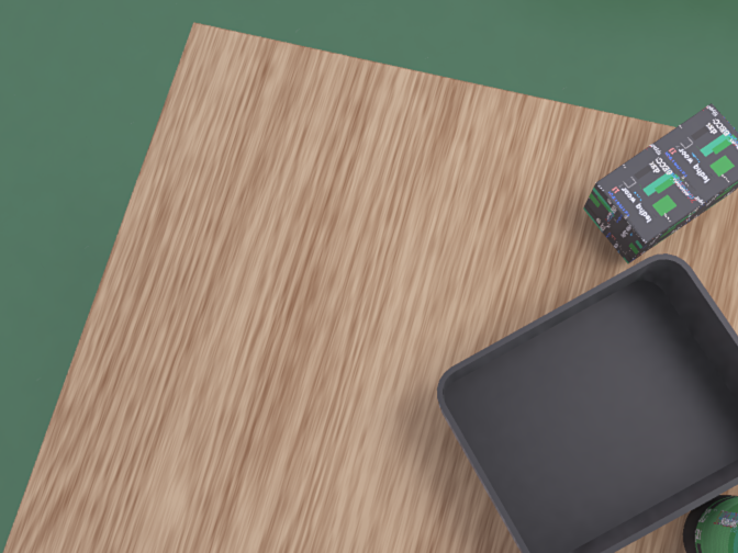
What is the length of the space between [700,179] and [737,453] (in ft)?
0.80

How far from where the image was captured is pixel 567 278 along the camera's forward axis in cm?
81.0

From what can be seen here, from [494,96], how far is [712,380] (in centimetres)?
34.0

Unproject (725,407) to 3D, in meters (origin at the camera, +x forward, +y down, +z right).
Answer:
(0.768, 0.117, 0.317)

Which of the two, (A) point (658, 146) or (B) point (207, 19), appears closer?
(A) point (658, 146)

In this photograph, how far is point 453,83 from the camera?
865 mm

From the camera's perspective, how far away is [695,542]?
2.331 feet

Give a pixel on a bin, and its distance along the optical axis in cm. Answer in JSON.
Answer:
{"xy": [615, 413], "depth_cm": 77.6}

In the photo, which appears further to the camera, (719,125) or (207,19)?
(207,19)

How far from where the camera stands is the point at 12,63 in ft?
6.30

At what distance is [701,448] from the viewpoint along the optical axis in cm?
76.2

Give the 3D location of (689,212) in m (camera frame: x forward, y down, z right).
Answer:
(0.734, -0.055, 0.273)

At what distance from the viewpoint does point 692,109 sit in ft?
5.69

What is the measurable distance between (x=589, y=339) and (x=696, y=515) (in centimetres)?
17.4

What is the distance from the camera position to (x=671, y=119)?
5.691ft

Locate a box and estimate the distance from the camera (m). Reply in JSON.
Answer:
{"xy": [671, 182], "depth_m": 0.741}

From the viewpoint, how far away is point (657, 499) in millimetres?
757

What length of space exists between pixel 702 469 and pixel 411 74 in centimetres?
46.7
